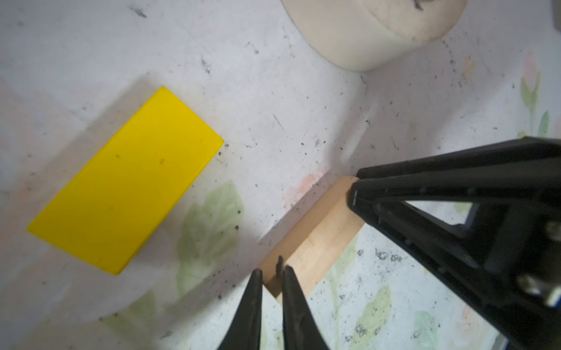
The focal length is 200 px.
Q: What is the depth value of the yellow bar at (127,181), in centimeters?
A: 7.0 cm from the camera.
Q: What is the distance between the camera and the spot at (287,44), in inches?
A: Around 4.3 in.
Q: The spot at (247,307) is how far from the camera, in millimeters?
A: Roughly 70 mm from the viewpoint.
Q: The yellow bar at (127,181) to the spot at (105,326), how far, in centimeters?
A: Looks like 6.0 cm.
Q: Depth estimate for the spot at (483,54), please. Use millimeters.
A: Somewhere near 191 mm.
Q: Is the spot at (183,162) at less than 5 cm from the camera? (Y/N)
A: N
